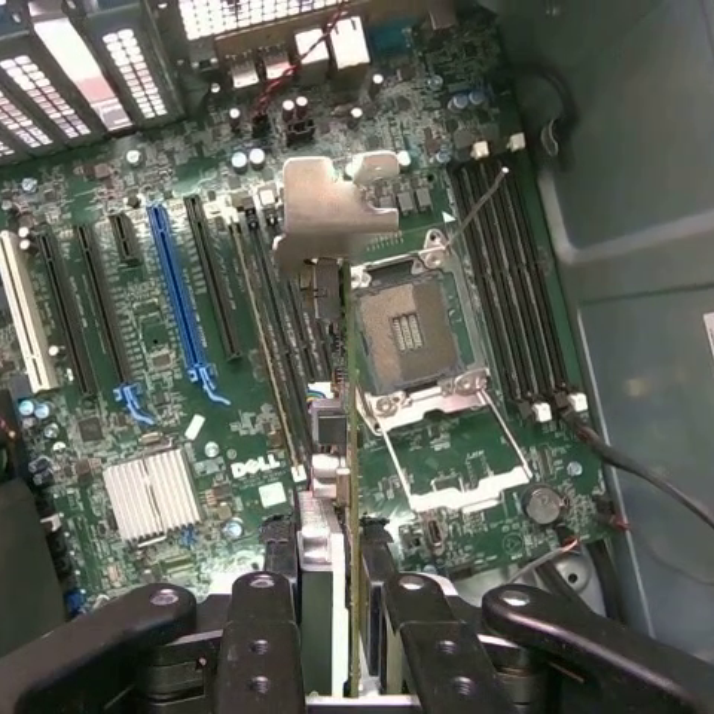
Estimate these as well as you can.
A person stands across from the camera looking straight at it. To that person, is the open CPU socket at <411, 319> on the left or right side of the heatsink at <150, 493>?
left
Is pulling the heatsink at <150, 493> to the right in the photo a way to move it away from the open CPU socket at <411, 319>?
no
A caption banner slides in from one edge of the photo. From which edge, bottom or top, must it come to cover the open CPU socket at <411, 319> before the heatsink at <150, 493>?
top
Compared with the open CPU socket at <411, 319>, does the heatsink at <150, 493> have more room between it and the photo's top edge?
yes
